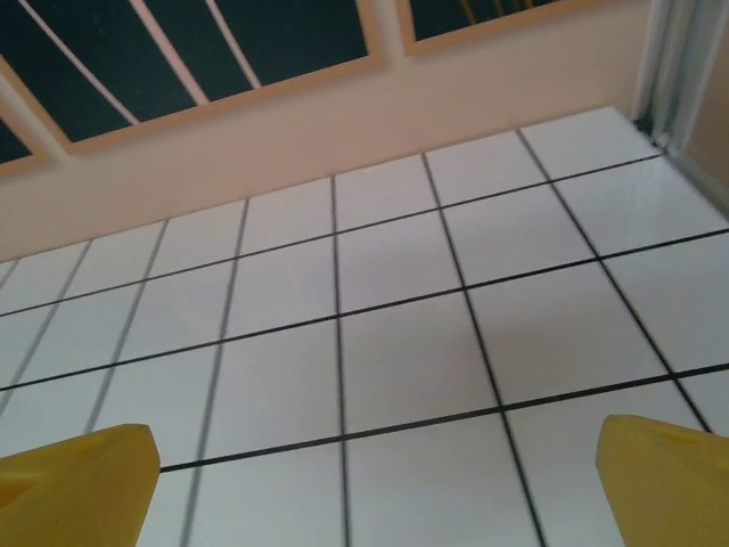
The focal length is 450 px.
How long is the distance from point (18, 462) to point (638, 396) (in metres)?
0.28

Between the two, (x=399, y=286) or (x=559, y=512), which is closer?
(x=559, y=512)

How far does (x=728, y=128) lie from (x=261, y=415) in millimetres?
453

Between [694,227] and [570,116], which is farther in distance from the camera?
[570,116]

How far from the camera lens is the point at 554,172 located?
40.5cm

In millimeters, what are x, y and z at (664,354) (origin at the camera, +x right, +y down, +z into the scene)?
(181, 46, 269)

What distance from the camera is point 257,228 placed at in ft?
1.51

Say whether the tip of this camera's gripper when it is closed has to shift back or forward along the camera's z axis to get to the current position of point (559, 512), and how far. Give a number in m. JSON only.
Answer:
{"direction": "forward", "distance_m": 0.134}

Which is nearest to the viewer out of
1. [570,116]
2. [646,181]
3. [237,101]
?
[646,181]

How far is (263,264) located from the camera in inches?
16.49

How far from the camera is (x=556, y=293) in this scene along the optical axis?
0.32m

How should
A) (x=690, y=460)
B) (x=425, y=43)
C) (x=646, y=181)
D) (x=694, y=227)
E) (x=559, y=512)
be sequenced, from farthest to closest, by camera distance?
(x=425, y=43)
(x=646, y=181)
(x=694, y=227)
(x=559, y=512)
(x=690, y=460)

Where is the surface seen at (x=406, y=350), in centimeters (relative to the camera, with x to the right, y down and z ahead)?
(2.9, 5.1, 31.7)

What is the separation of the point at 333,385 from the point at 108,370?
20.4cm

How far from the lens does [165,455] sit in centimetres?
30.7

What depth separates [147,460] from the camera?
0.09 m

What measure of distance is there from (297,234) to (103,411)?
0.725 ft

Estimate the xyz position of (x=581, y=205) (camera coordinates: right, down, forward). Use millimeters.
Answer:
(179, -60, 369)

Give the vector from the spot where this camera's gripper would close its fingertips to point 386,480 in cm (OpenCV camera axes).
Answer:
(1.1, 8.3, 16.6)

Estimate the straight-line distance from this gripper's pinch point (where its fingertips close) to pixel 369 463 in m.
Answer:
0.19

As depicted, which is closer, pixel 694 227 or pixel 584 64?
pixel 694 227

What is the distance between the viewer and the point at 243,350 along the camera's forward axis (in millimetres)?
354

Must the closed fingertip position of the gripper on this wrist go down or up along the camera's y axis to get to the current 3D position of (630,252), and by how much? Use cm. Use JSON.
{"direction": "up", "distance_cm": 5.3}

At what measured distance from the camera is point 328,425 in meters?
0.29

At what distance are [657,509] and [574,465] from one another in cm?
18.8

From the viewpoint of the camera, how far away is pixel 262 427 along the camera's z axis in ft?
0.99

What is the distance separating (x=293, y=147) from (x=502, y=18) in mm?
229
